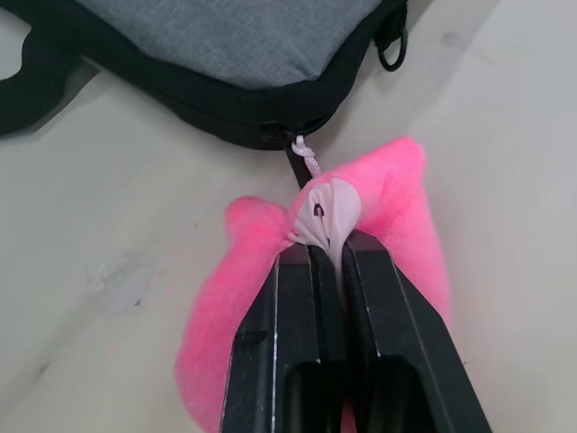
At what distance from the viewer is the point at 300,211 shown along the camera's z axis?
3.49 inches

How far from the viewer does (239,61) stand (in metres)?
0.117

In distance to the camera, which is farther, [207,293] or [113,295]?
[113,295]

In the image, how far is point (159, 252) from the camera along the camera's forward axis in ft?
0.468

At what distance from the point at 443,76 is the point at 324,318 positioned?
152mm

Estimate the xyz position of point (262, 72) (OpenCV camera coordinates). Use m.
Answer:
(-0.008, -0.046, 0.116)

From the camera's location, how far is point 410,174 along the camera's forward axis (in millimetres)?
106

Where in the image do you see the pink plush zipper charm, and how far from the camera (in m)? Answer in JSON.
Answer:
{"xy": [401, 212], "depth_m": 0.101}

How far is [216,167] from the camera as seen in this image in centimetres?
15.5

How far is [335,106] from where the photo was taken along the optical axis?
127mm

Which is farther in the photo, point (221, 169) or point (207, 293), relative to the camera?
point (221, 169)

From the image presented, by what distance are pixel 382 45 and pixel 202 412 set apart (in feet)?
0.470

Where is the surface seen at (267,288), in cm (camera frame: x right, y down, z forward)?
(-0.4, 1.4, 6.9)

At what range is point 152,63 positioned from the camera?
124 millimetres

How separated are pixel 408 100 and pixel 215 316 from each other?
13.0cm

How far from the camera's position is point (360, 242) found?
0.080 meters

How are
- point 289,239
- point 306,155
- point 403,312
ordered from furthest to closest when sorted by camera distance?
1. point 306,155
2. point 289,239
3. point 403,312

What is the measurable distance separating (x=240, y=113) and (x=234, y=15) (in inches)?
1.27
